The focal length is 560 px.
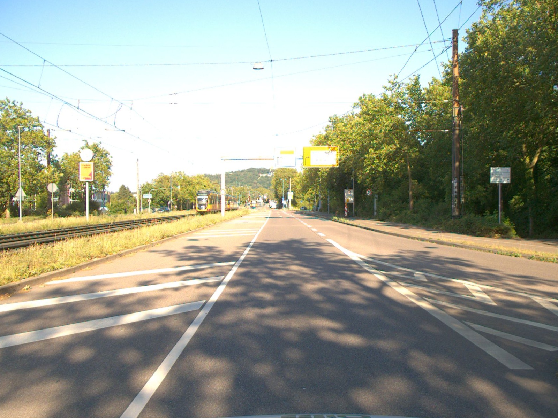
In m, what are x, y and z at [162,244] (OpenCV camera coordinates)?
(-4.43, 1.28, 21.57)

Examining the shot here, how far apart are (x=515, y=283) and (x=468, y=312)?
4.21 m

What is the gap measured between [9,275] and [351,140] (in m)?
48.2

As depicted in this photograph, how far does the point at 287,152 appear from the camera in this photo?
57668 millimetres

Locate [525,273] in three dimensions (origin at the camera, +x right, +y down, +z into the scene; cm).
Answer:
(612, 153, 1380)

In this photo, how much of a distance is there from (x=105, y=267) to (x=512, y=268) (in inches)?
411

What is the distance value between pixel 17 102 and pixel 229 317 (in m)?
70.2

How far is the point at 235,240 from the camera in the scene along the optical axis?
977 inches

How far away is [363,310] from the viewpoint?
825 centimetres

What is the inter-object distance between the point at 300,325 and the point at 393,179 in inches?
2177

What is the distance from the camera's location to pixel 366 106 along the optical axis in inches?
2144

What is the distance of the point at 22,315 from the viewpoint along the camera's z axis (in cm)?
790

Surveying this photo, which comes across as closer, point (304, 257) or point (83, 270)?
point (83, 270)

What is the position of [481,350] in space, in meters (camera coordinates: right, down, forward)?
(2.17, 1.44, 5.97)

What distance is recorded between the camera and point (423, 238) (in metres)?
26.3

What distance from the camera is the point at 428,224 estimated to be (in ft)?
120

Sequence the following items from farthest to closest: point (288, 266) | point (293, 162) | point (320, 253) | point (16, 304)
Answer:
point (293, 162)
point (320, 253)
point (288, 266)
point (16, 304)

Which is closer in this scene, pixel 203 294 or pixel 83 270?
pixel 203 294

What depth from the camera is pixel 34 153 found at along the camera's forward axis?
69124 millimetres

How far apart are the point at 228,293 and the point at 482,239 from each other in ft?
56.6

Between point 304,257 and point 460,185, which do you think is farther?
point 460,185

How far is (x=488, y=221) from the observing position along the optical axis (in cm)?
2817

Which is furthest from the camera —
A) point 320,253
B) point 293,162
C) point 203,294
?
point 293,162
